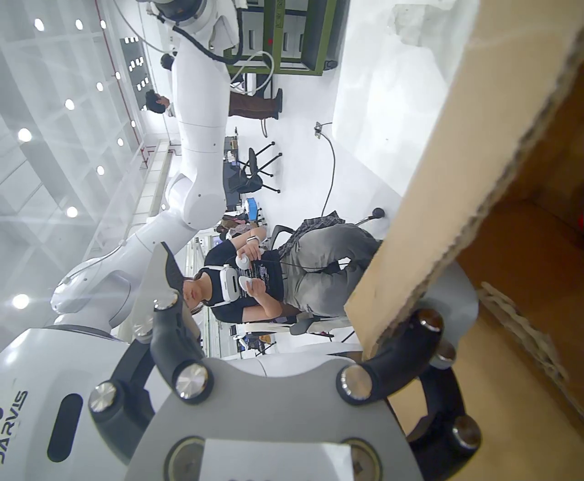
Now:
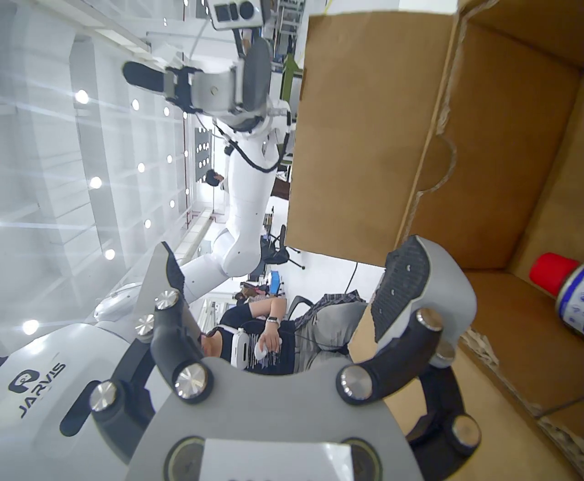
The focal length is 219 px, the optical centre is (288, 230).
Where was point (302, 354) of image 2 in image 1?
[290, 279]
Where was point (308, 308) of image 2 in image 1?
[290, 235]
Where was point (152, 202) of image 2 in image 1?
[96, 144]
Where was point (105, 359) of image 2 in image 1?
[75, 369]
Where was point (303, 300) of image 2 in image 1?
[283, 229]
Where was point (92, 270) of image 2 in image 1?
[60, 232]
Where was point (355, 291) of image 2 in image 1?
[334, 212]
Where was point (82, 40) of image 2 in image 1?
out of view
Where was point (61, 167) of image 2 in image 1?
out of view
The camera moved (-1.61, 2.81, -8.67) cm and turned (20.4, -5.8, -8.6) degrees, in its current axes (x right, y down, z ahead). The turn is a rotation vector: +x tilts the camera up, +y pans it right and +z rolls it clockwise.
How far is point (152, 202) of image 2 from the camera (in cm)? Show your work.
Match in image 1: (96, 144)
Lens distortion: too large to triangulate
Estimated depth ≈ 546.5 cm
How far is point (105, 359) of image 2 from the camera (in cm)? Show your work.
Match in image 1: (75, 369)
Lens distortion: too large to triangulate
Estimated depth ≈ 30.0 cm
